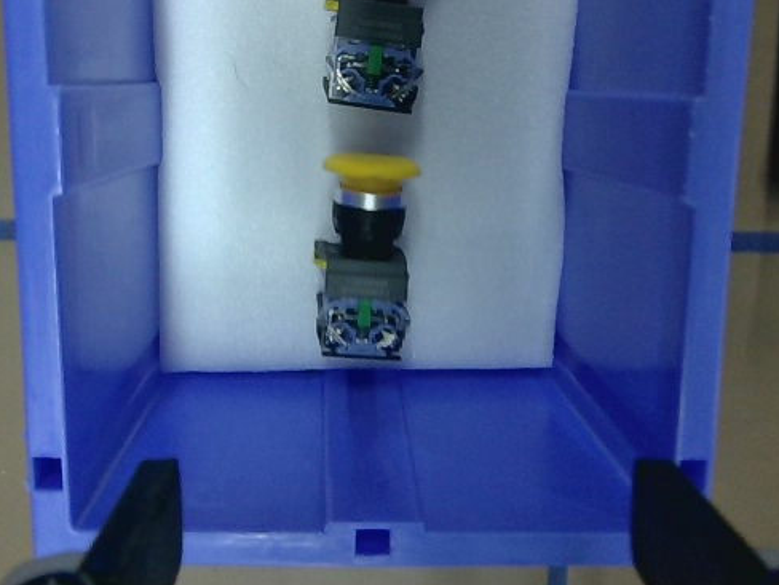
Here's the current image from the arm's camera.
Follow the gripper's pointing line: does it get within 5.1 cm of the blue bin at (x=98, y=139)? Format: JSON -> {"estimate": false}
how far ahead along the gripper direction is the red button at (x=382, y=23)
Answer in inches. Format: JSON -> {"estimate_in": 4.8}
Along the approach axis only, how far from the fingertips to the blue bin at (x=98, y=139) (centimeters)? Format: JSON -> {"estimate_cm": 7.9}
